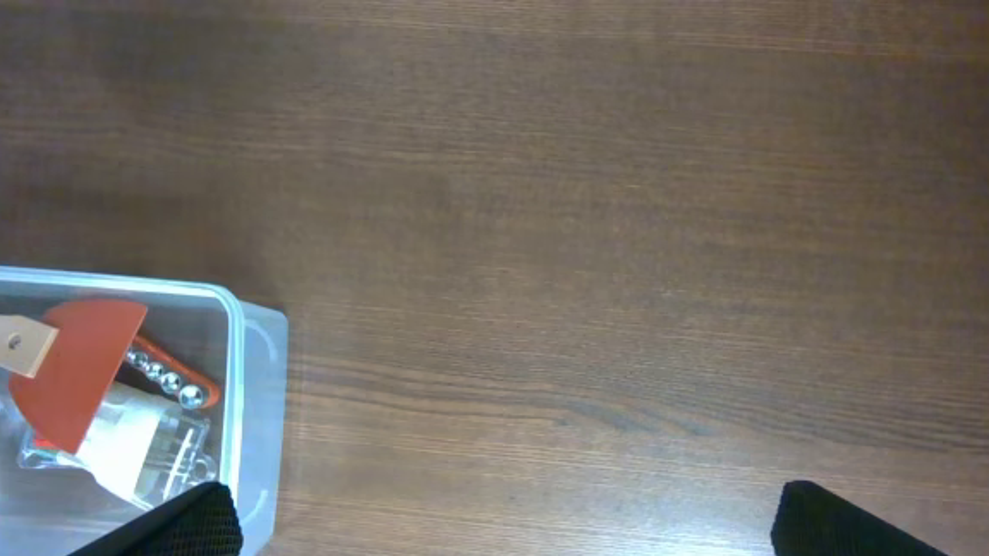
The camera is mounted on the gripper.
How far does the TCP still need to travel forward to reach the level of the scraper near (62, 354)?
~23.5 centimetres
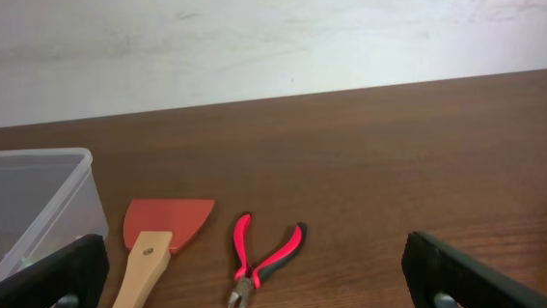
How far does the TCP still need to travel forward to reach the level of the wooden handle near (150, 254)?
~14.7 centimetres
